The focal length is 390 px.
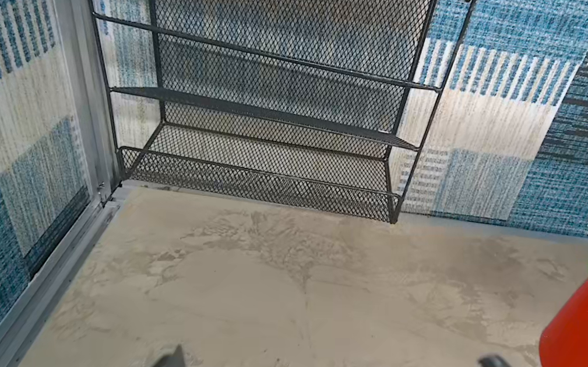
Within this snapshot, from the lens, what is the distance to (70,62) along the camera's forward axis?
1.670 ft

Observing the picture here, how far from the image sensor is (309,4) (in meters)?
0.463

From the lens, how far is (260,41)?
49.9 centimetres

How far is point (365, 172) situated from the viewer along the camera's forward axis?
0.538m

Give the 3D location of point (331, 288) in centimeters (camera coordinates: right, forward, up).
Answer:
(4.8, 48.3, -11.8)

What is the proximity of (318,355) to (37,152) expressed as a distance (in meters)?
0.387

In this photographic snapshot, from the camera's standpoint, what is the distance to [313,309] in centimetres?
46.1

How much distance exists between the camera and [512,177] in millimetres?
587

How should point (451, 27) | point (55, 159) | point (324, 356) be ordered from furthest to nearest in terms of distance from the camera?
1. point (55, 159)
2. point (451, 27)
3. point (324, 356)

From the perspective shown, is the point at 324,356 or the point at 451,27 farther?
the point at 451,27

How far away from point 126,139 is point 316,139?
0.880ft

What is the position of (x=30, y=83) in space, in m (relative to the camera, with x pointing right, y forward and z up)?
(-0.286, 0.455, 0.105)

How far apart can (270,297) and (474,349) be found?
0.779 ft

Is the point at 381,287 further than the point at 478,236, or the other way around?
the point at 478,236

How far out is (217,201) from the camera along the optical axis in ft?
1.907

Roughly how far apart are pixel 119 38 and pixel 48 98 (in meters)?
0.106

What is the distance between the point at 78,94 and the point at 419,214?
0.520m

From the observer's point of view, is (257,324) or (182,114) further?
(182,114)

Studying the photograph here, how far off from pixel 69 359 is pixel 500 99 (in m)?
0.576

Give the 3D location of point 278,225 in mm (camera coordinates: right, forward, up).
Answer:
(-19, 558, -53)

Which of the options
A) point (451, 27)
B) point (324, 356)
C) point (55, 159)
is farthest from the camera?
point (55, 159)

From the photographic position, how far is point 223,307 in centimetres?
45.4

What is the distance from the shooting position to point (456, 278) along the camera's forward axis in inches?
20.19
